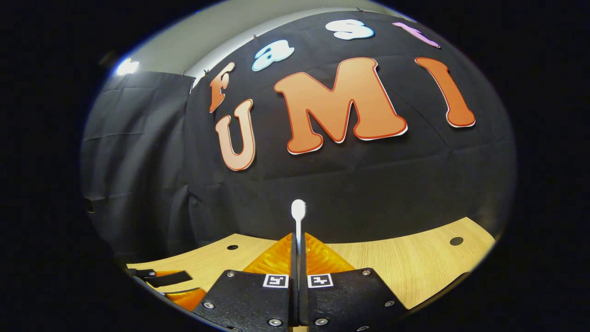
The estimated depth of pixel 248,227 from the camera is 66.2 cm.
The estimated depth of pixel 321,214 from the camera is 47.8 cm.
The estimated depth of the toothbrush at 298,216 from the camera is 14.9 cm.
